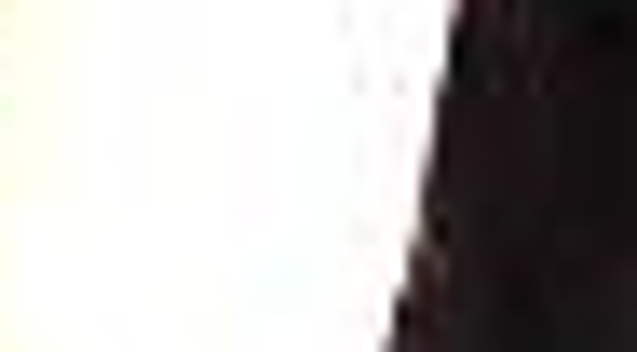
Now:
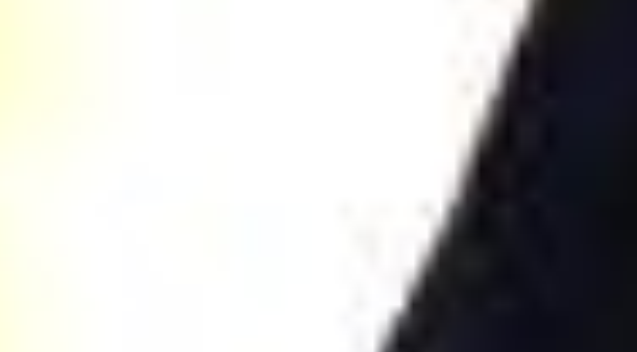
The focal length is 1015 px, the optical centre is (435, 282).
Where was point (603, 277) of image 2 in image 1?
[569, 273]
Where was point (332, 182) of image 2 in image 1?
[355, 251]
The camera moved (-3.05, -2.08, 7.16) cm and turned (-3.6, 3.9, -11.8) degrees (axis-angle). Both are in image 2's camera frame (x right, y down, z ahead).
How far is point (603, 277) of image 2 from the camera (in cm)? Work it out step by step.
In image 1: (569, 273)
Lens distortion: small
Corrected for the turn = (569, 273) rotated by (3.6, -3.9, 11.8) degrees = (505, 230)
Disparity in x = 505 - 603 = -98 px
Pixels from centre = 505 - 435 = 70 px
Depth = (focal length × move right - pixels from centre × move ahead) / disparity = (1015 × (-3.05) - 70 × 7.16) / (-98) = (-3095.75 - 501.2) / (-98) = -3596.95 / (-98) = 36.7 cm
